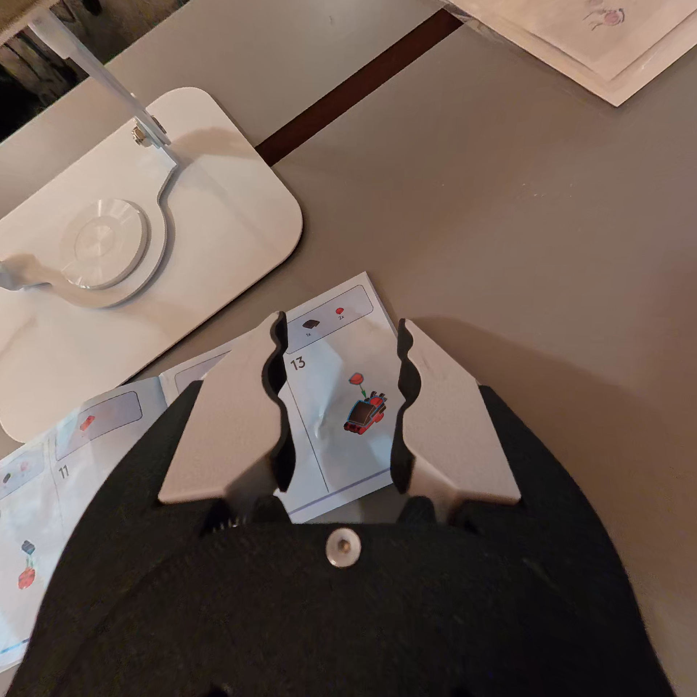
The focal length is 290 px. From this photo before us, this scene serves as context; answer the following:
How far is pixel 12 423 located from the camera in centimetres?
18.0

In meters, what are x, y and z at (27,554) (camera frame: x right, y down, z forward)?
(-0.174, 0.111, 0.158)

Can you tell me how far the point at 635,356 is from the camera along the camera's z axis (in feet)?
0.445

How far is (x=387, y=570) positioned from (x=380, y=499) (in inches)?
4.01

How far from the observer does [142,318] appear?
0.586ft

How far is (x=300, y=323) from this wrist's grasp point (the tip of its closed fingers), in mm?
30

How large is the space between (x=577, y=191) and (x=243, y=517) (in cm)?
20.8

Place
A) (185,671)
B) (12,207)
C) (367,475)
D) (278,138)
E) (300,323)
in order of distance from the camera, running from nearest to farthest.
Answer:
(185,671) < (367,475) < (300,323) < (278,138) < (12,207)

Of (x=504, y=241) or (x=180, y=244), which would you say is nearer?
(x=504, y=241)

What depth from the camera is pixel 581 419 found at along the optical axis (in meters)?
0.134

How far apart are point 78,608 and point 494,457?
0.083 meters

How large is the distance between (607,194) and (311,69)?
0.655 feet

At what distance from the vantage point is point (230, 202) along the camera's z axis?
7.26 inches

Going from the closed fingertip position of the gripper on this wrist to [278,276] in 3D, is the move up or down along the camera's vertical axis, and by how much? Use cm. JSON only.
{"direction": "up", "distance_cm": 2.8}

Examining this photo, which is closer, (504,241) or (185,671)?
(185,671)

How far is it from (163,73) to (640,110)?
313 mm

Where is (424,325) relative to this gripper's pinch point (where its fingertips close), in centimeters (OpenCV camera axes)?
(4.0, 0.2, 0.2)

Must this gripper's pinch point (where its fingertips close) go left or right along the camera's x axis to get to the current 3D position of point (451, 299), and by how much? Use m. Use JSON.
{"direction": "right", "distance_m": 0.054}

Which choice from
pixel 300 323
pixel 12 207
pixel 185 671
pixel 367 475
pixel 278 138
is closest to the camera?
pixel 185 671

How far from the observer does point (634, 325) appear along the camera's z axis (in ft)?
0.453

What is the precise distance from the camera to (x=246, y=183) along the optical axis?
185mm

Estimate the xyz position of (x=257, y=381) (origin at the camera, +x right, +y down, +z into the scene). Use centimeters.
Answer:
(-2.9, 1.0, 9.2)

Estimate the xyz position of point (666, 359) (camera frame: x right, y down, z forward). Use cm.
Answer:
(14.5, 0.5, 13.3)

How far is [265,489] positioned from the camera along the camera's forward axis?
68 mm

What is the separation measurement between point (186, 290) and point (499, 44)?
0.798ft

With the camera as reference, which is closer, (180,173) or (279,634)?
(279,634)

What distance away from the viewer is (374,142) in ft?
0.591
